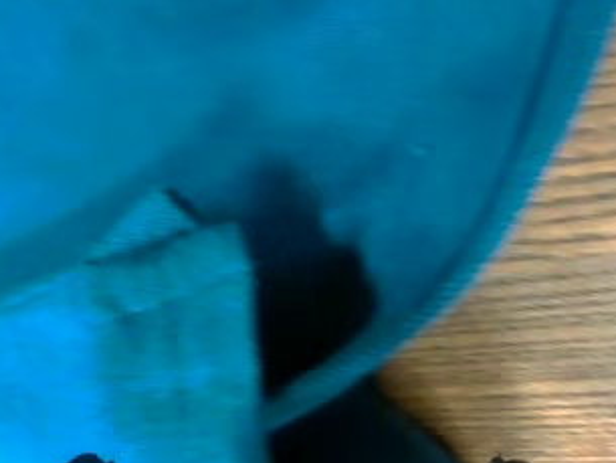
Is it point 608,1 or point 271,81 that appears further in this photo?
point 271,81

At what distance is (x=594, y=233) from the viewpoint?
127 mm

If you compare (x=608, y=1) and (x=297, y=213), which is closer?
(x=608, y=1)

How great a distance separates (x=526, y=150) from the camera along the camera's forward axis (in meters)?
0.122

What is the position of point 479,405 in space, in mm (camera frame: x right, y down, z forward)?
(38, 38, 144)

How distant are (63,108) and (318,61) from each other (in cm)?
6.0

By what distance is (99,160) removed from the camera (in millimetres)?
150

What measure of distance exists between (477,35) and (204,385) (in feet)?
0.265

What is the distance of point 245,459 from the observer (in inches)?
4.57

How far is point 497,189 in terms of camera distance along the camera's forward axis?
12.6 centimetres

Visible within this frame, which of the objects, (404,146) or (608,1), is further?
(404,146)

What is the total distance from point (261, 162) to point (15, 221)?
0.067m

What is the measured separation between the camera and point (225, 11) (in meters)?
0.132

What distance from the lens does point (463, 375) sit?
143mm

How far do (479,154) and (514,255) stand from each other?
0.074 ft

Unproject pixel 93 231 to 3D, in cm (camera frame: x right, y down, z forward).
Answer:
(-5.1, 0.0, 15.4)

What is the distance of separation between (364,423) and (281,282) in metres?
0.036

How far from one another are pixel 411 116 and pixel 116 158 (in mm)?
67

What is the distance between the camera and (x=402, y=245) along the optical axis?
0.134m

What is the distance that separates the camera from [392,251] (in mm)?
135

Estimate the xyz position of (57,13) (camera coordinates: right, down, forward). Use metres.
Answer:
(-0.054, -0.047, 0.142)
